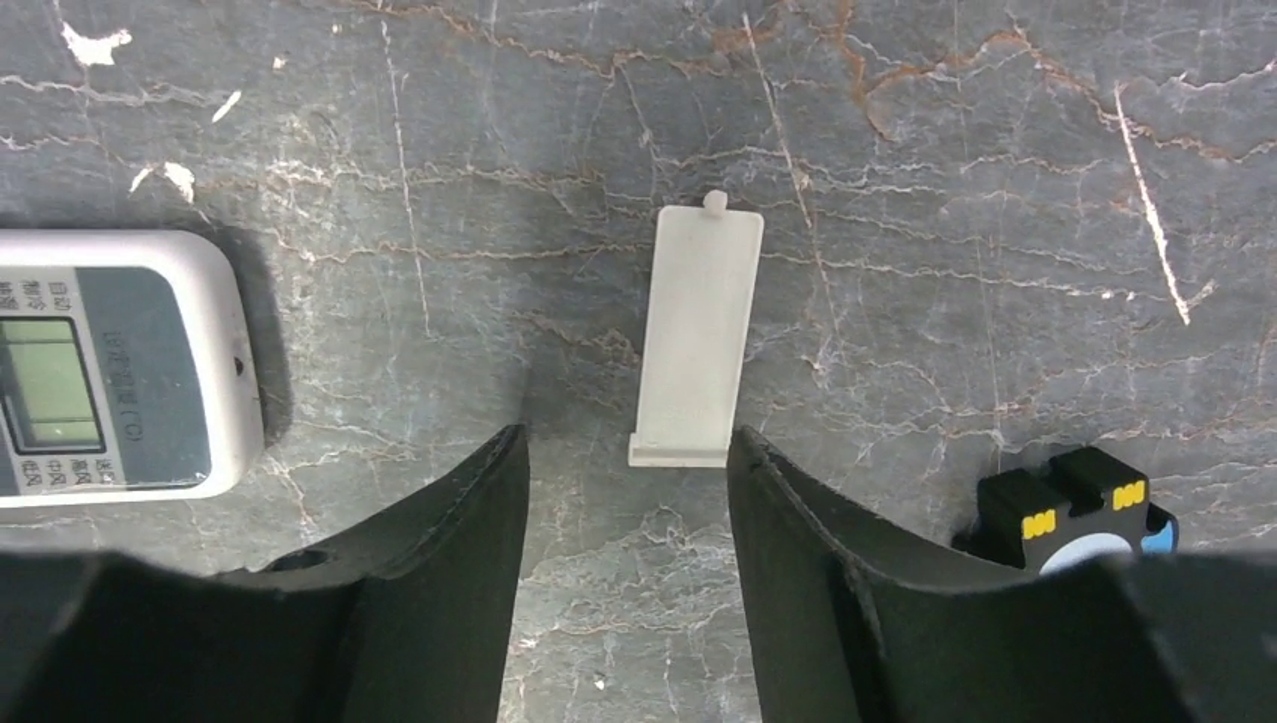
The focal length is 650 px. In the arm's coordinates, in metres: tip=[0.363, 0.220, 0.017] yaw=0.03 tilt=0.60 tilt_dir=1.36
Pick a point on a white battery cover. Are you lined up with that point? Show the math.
White battery cover: at (697, 336)
Where the gripper would land if lowered straight down: (623, 423)
Error right in the picture ≈ 0.018 m
Error up in the picture ≈ 0.020 m
Picture right, in the arm's axes = (cos(yaw), sin(yaw)) = (cos(0.03), sin(0.03)) = (1.000, 0.030)
Picture up, in the arm's axes = (-sin(yaw), cos(yaw)) = (-0.030, 1.000)
Move = error right * picture right + error up * picture up = 0.018 * (1.000, 0.030) + 0.020 * (-0.030, 1.000) = (0.017, 0.021) m
Target = tip + move = (0.363, 0.220) + (0.017, 0.021) = (0.380, 0.241) m
Length of the move = sqrt(0.017^2 + 0.021^2) = 0.027 m
Lined up (within 0.02 m)? 0.027 >= 0.02, so no
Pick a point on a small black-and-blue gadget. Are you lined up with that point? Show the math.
Small black-and-blue gadget: at (1077, 514)
Where the gripper would land if lowered straight down: (623, 423)
Error right in the picture ≈ 0.114 m
Error up in the picture ≈ -0.026 m
Picture right, in the arm's axes = (cos(yaw), sin(yaw)) = (cos(0.03), sin(0.03)) = (1.000, 0.030)
Picture up, in the arm's axes = (-sin(yaw), cos(yaw)) = (-0.030, 1.000)
Move = error right * picture right + error up * picture up = 0.114 * (1.000, 0.030) + (-0.026) * (-0.030, 1.000) = (0.115, -0.023) m
Target = tip + move = (0.363, 0.220) + (0.115, -0.023) = (0.478, 0.197) m
Length of the move = sqrt(0.115^2 + (-0.023)^2) = 0.117 m
Lined up (within 0.02 m)? 0.117 >= 0.02, so no
